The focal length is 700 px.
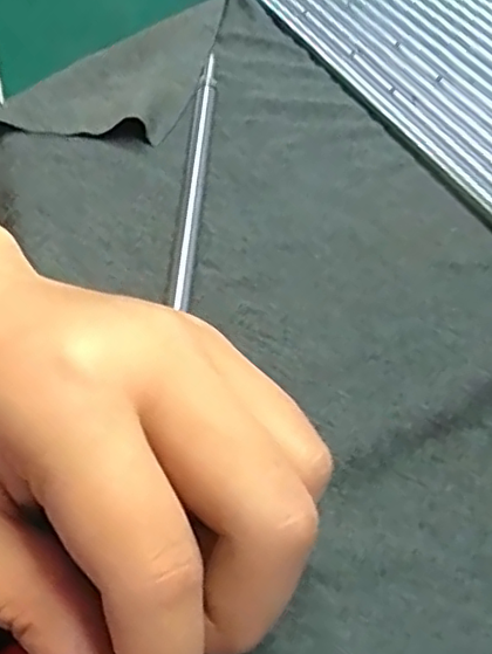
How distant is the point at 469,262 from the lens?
0.778 feet

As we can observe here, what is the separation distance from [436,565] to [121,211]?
0.148m

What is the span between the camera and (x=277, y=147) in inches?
10.52

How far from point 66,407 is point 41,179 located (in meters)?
0.148

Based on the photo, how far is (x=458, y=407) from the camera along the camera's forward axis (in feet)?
0.620

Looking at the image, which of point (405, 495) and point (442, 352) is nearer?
point (405, 495)

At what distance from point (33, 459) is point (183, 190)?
14.5cm

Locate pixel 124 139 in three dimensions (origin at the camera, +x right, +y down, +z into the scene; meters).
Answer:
(-0.046, -0.070, 0.259)

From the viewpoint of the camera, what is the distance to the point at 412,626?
160 mm

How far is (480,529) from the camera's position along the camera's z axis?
0.175 m

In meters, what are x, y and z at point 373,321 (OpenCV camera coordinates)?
(0.039, -0.002, 0.218)

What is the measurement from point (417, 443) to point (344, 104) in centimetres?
15.9

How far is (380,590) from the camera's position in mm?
163

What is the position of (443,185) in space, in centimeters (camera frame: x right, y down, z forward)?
(7.2, -5.2, 26.2)

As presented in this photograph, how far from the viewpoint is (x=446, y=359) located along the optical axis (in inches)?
8.28

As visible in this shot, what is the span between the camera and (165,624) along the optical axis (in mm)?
118

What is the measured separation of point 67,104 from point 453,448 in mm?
189

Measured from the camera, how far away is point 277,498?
0.414 ft
